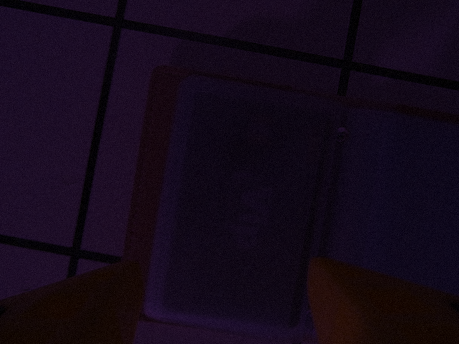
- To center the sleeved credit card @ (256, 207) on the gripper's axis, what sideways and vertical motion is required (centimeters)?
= right by 1.3 and up by 0.6
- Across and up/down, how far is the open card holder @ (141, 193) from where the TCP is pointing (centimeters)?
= left by 3.3 and up by 0.8
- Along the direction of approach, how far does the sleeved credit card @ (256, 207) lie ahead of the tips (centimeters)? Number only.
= 2.8
